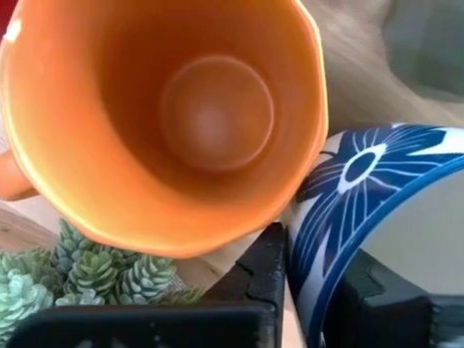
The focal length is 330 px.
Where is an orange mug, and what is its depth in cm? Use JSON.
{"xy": [162, 93], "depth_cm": 16.7}
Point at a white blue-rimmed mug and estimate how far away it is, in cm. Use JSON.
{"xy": [414, 184], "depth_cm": 6.6}
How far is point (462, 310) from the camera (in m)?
0.036
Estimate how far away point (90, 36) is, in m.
0.105
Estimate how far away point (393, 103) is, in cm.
17.9
